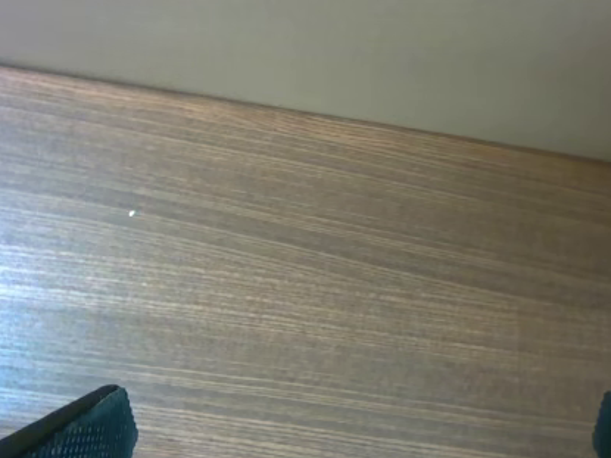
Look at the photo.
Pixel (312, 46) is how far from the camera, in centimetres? Approx. 32.6 cm.
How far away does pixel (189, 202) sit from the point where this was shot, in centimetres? Approx. 37.0 cm.
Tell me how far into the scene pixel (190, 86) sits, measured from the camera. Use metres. Approx. 0.391 m.
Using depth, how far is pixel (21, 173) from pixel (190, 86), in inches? Approx. 5.4 in.
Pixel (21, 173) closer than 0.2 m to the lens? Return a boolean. False
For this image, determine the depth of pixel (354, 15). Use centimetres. Approx. 29.3 cm.
